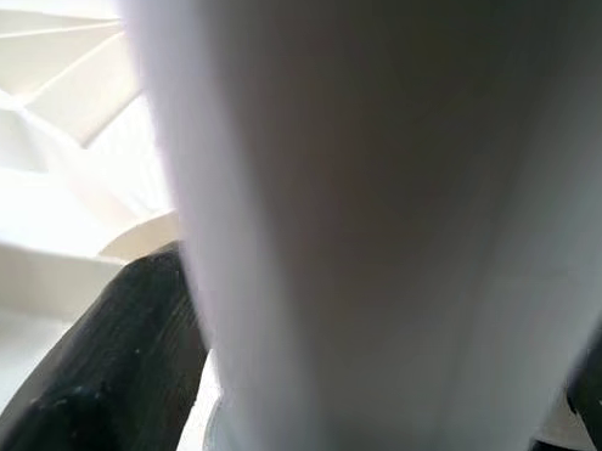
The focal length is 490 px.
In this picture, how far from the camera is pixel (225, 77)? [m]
0.051

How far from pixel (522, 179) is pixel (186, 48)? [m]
0.038

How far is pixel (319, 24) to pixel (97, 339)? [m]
0.045

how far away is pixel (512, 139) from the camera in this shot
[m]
0.045

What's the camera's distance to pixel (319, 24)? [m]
0.044

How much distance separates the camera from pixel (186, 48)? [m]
0.053

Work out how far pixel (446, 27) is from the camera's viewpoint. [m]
0.041

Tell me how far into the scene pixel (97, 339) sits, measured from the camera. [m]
0.062

